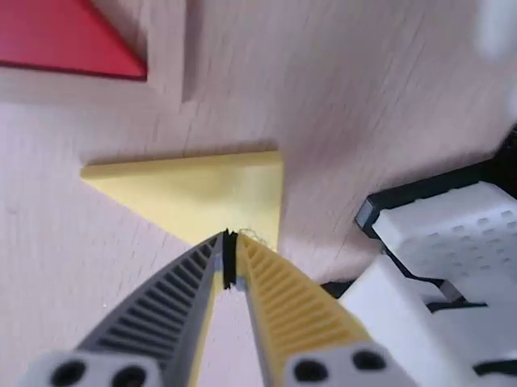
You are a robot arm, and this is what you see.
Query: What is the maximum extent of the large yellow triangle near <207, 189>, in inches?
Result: 2.5in
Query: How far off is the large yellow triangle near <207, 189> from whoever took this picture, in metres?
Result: 0.140m
